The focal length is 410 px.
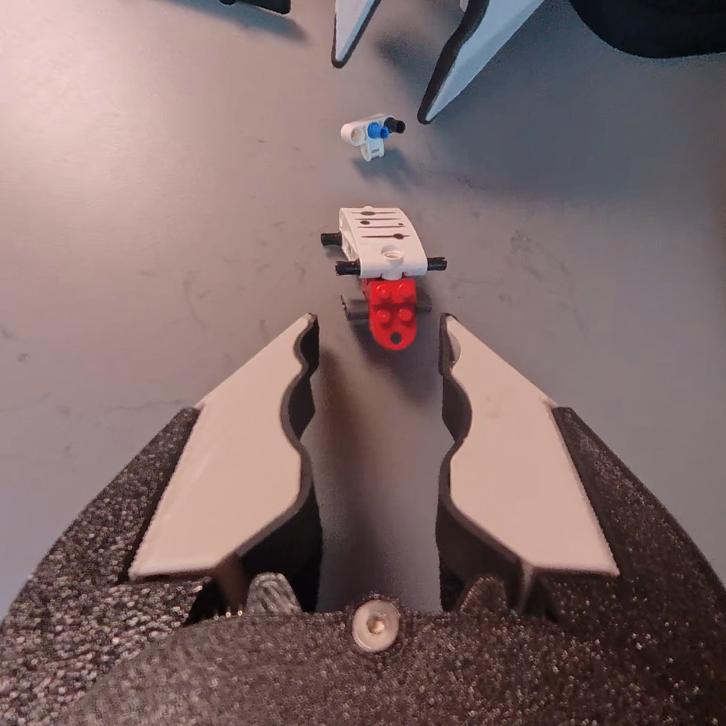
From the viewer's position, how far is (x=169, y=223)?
161 millimetres

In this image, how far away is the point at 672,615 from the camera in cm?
5.4

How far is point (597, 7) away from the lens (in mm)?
221

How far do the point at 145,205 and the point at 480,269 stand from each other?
13.7 centimetres

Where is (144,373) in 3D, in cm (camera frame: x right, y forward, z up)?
(-7.5, 14.8, -0.4)

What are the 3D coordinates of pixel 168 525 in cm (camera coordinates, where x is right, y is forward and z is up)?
(-3.2, 7.0, -2.7)

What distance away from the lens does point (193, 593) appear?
0.197 feet

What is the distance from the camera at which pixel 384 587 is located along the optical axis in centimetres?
14.6

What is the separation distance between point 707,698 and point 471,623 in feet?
0.094

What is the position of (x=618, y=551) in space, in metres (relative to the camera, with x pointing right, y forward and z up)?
(0.041, 0.062, -0.030)

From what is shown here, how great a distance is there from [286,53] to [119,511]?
198 millimetres

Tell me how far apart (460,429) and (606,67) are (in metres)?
0.247

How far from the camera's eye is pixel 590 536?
0.213ft

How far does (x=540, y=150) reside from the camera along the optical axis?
0.667ft

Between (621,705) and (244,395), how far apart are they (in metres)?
0.085

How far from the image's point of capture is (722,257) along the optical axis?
211 mm

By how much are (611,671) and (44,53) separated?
0.245 metres

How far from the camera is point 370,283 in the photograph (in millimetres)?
144
